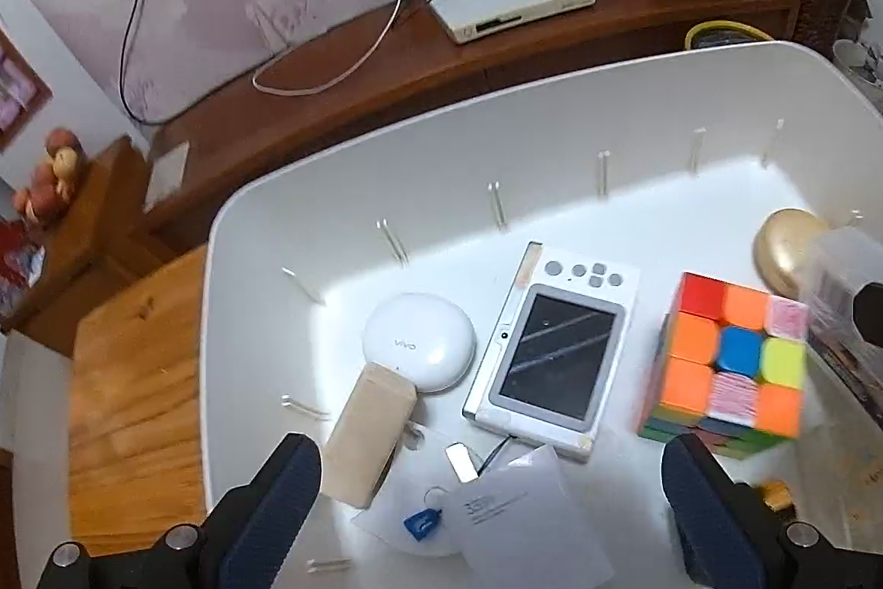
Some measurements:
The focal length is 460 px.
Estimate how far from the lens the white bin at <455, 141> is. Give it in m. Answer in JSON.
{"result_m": 0.190}
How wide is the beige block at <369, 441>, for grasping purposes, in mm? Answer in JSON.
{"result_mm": 26}
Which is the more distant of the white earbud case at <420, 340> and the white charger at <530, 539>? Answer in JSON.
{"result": "white earbud case"}
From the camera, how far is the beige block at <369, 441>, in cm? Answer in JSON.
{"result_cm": 17.3}
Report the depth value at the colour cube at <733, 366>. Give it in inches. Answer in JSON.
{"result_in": 5.6}
